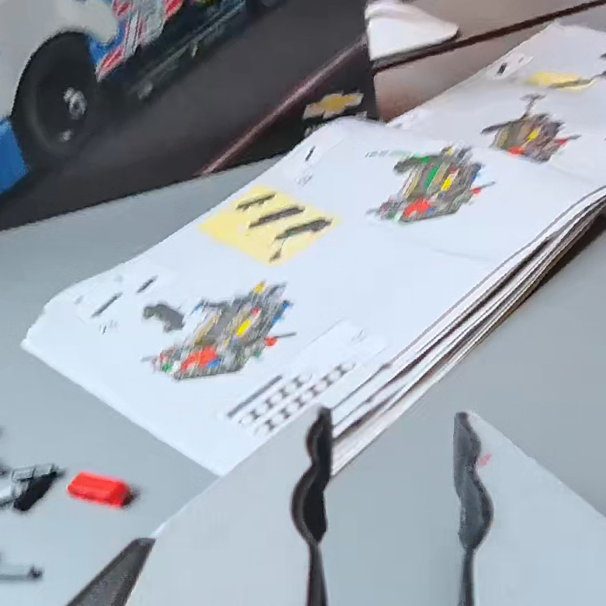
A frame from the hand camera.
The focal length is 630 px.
Prompt: Which lies at a shorter distance from the camera: the spot at pixel (x=178, y=210) or the booklet at (x=377, y=245)?
Response: The booklet at (x=377, y=245)

Prompt: Relative to the camera, is the spot at pixel (x=120, y=400) nearer than the spot at pixel (x=479, y=5)?
Response: Yes

Prompt: What's the depth to the spot at pixel (x=124, y=599)?
Response: Around 0.080 m

Prompt: From the camera, how far is the spot at pixel (x=372, y=171)?
Response: Around 0.408 m

Prompt: Say the depth of the spot at pixel (x=131, y=317).
Response: Around 0.340 m

Prompt: Tell me how far into the scene the spot at pixel (x=325, y=217) sits, measured from the camera.
Response: Around 0.384 m

Prompt: How far apart are the booklet at (x=377, y=245) and the spot at pixel (x=131, y=317) in real space, point to point?
Response: Around 0.131 m

